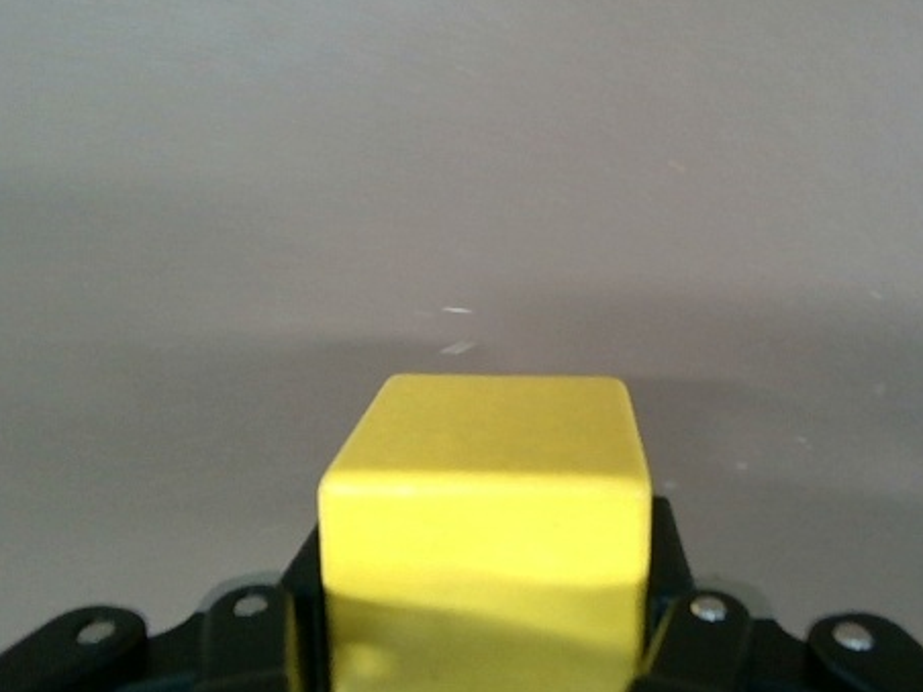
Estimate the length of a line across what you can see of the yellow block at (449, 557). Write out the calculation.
True size ~ 4.8 cm
Endpoints: (323, 557), (648, 557)
Apparent size = 648 - 323 = 325 px
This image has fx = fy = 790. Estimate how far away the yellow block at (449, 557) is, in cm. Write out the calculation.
Distance from the camera = focal length * true size / apparent size = 790 * 4.8 / 325 = 11.7 cm
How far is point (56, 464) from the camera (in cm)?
22.5
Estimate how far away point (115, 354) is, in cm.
22.1
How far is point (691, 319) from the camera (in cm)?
21.8
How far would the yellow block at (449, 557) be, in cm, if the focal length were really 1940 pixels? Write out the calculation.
Distance from the camera = focal length * true size / apparent size = 1940 * 4.8 / 325 = 28.7 cm
